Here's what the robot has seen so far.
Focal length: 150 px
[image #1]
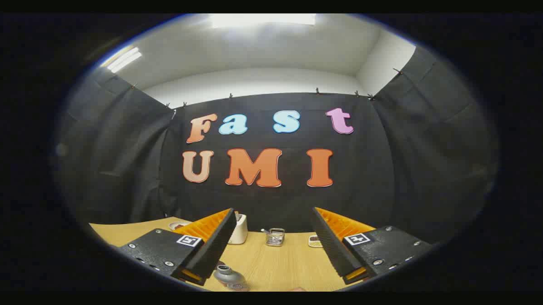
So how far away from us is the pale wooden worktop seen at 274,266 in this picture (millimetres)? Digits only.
411

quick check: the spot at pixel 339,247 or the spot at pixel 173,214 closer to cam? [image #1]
spot at pixel 339,247

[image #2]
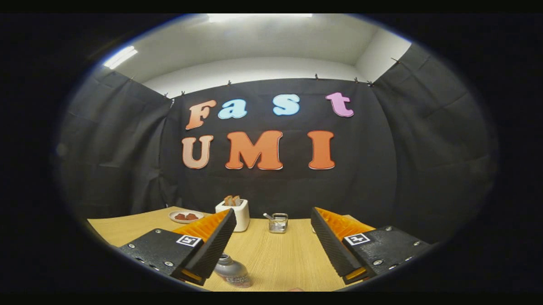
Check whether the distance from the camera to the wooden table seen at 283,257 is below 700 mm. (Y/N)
Y

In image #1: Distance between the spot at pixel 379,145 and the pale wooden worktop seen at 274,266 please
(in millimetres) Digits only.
1085

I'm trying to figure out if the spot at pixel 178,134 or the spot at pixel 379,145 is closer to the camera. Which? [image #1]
spot at pixel 379,145

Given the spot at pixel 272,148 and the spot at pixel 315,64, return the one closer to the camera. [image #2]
spot at pixel 272,148

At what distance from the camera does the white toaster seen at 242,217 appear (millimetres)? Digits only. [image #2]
619

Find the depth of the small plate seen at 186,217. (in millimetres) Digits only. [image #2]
707

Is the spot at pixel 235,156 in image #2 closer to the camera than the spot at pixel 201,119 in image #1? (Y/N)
Y

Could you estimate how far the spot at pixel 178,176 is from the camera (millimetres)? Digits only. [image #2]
1014

